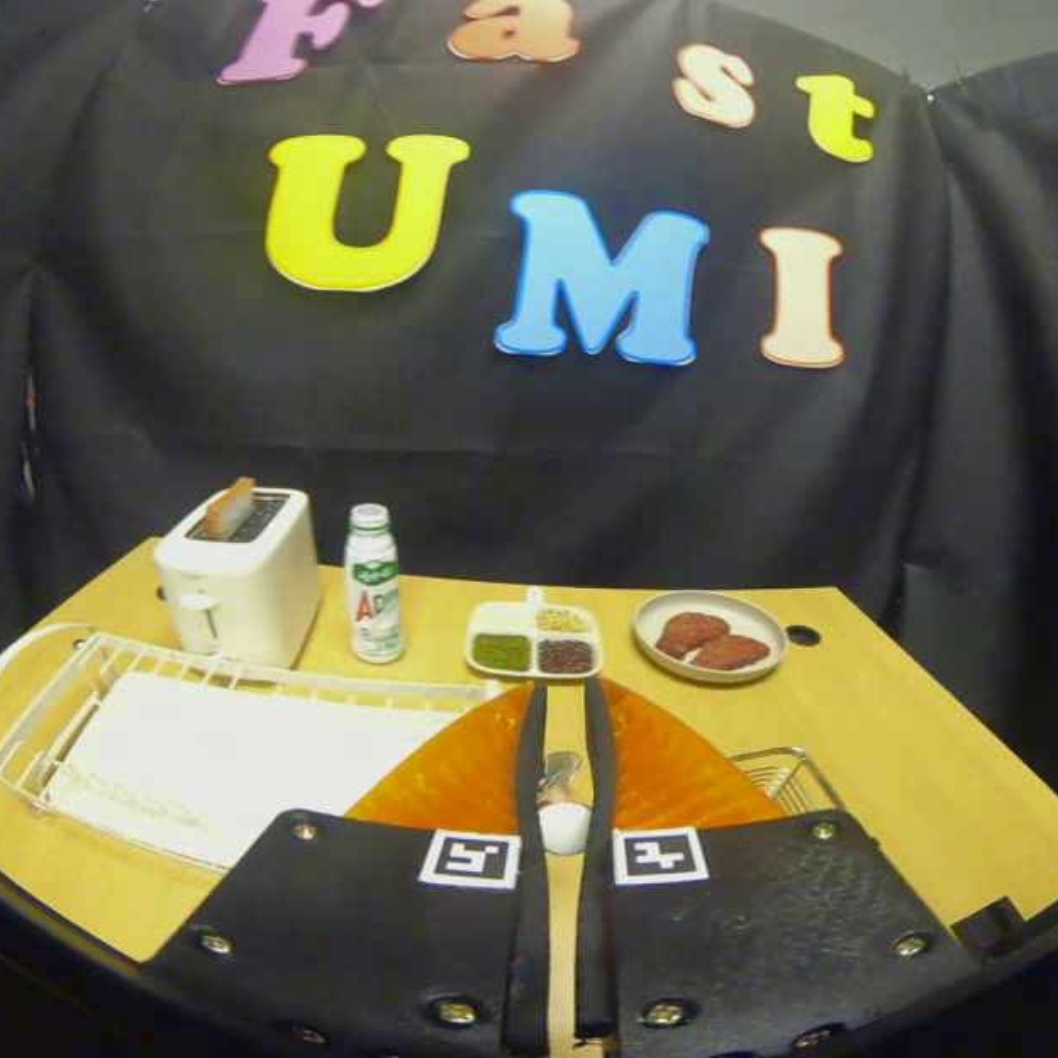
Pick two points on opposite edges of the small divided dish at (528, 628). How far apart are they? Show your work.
Real span: about 15.1 cm
Edge pixels: (467, 633), (597, 633)
Apparent span = 597 - 467 = 130 px
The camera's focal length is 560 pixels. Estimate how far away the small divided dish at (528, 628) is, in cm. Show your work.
Distance = focal length * real span / apparent span = 560 * 15.1 / 130 = 65.0 cm
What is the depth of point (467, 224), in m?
0.774
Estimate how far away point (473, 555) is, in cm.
88.6
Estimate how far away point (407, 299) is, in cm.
77.6
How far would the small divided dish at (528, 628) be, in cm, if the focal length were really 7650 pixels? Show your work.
Distance = focal length * real span / apparent span = 7650 * 15.1 / 130 = 888.6 cm
